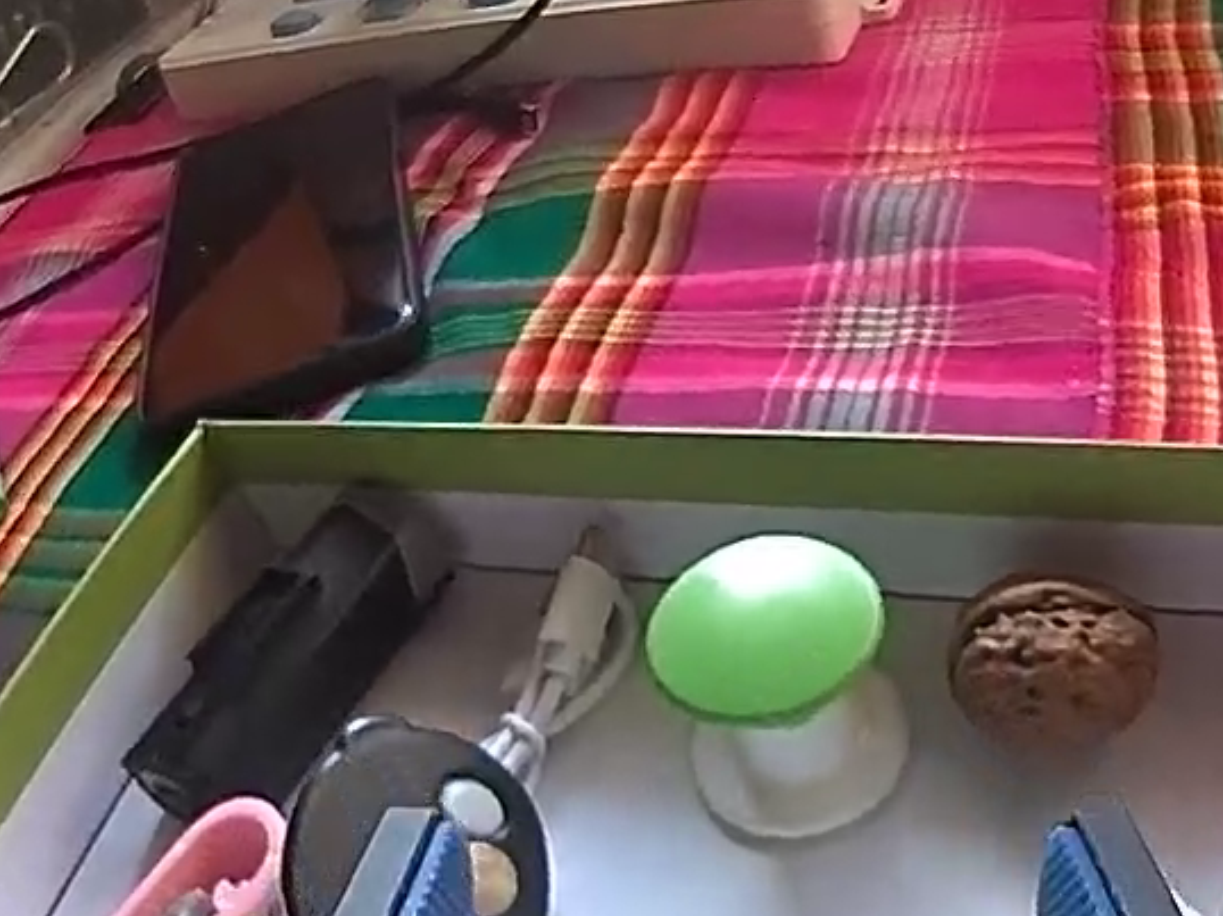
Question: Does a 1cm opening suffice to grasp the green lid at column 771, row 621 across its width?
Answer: no

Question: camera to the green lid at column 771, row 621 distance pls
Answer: The depth of the green lid at column 771, row 621 is 19.2cm.

